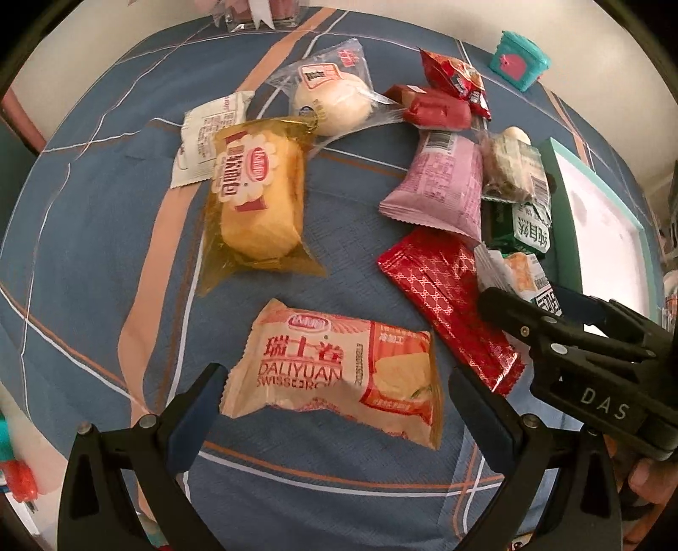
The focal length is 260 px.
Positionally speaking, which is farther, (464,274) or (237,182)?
(464,274)

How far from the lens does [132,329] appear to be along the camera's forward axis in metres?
0.127

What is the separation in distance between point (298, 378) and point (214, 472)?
0.095 meters

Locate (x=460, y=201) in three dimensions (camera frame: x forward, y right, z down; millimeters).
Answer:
(127, 68, -50)

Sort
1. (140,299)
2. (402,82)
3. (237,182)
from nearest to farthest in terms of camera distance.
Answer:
(237,182) < (140,299) < (402,82)

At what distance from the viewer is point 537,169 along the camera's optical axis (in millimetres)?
130

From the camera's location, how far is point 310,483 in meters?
0.119

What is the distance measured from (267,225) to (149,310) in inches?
3.83

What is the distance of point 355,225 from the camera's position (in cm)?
15.4

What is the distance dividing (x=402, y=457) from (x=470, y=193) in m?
0.158

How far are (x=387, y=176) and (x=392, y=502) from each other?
21.5cm

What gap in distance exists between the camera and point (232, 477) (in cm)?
11.5

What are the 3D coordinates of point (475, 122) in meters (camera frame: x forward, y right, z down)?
(0.190, 0.135, -0.166)

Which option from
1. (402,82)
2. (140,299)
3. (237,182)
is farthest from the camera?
(402,82)

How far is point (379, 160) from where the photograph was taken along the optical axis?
0.167m

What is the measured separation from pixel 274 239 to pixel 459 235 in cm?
10.3

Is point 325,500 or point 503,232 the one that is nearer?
point 325,500

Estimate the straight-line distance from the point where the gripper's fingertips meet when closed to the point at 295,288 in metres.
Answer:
0.045

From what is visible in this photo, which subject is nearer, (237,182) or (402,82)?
(237,182)

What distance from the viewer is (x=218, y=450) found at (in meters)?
0.118

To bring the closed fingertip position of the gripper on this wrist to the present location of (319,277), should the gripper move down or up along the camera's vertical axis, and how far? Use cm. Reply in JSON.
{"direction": "up", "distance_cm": 4.3}

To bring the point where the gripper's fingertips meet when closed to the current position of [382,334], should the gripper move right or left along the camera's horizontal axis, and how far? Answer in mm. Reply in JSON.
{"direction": "right", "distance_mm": 20}

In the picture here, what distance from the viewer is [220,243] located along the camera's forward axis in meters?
0.115

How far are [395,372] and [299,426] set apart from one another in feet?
0.212

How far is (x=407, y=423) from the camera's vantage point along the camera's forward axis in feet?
0.312

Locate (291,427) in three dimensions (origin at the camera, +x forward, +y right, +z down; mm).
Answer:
(126, -25, 73)

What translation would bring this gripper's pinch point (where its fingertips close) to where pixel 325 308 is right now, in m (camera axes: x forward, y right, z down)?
(0.012, -0.006, -0.026)
